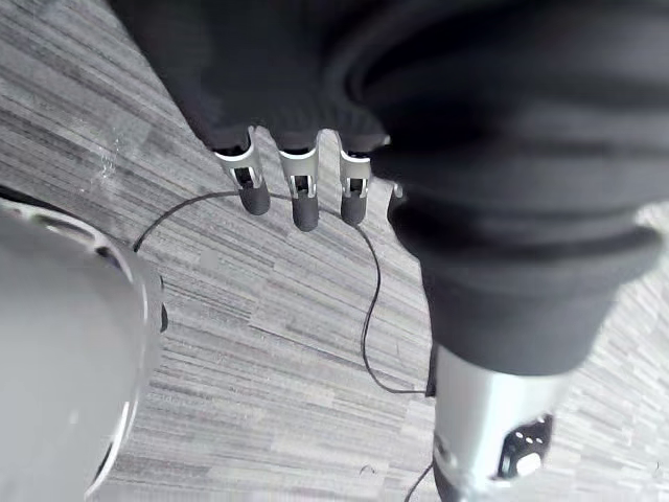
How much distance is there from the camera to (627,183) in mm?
50

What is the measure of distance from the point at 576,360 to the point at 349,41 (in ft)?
0.26

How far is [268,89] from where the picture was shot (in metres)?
0.08

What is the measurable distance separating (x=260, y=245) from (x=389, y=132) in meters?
0.56

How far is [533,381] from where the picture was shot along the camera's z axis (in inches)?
2.79

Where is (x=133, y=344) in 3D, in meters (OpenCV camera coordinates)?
(-0.120, 0.048, 0.180)

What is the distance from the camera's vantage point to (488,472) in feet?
0.29

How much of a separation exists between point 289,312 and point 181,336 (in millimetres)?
197

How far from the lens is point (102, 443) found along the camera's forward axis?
0.16 m

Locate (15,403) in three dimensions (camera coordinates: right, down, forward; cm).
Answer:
(-12.7, 5.5, 12.0)

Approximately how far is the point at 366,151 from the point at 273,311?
1.754 feet

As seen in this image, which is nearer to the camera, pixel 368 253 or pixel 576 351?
pixel 576 351

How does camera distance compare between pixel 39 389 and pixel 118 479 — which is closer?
pixel 39 389

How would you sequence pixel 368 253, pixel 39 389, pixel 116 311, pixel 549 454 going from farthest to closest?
pixel 549 454
pixel 368 253
pixel 116 311
pixel 39 389

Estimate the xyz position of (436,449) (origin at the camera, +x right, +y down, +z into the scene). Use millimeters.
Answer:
(32, 64, 107)

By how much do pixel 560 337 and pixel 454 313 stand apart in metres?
0.02

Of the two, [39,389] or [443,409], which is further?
[39,389]

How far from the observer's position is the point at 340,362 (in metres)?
0.72

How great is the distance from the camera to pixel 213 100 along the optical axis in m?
0.09

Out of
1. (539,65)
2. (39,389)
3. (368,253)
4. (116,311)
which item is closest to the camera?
(539,65)

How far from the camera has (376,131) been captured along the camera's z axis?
0.10 metres

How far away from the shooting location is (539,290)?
0.203ft

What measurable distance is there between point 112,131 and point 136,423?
46.9 centimetres
